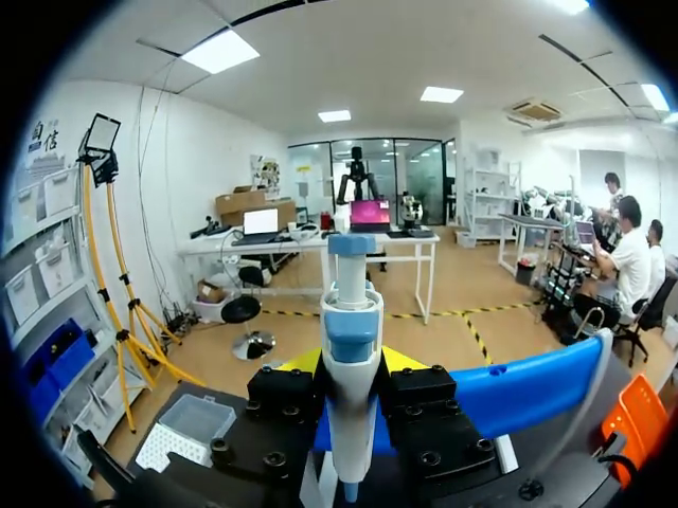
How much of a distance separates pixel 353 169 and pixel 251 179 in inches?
79.67

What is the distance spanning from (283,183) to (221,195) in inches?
102.73

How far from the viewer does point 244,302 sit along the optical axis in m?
1.571

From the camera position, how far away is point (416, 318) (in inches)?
74.35

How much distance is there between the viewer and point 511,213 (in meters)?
3.729

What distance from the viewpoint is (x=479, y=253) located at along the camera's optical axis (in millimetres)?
3330

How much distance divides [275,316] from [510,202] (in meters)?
4.688

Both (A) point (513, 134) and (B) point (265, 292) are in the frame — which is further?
(A) point (513, 134)

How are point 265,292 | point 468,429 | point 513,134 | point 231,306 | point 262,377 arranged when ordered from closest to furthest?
point 468,429
point 262,377
point 231,306
point 265,292
point 513,134

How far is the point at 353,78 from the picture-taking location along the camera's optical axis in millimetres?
2221

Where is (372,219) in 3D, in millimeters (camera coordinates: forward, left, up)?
(1919, -192, 394)

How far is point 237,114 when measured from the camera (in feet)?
9.207

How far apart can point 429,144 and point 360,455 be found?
5.947m

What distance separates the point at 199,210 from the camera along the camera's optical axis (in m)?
2.328

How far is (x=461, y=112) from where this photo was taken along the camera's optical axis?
3.175m

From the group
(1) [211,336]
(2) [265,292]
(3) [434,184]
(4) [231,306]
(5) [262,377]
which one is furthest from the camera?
(3) [434,184]

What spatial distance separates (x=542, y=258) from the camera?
2527 millimetres

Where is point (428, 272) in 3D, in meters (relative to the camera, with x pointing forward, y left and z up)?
(2.778, -1.006, -0.096)

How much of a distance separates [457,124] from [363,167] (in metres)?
2.742

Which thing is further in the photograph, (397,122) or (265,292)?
(397,122)

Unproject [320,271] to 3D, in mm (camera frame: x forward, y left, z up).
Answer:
(3093, 410, -88)

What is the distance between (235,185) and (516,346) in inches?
159.32

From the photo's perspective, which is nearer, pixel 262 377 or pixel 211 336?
pixel 262 377
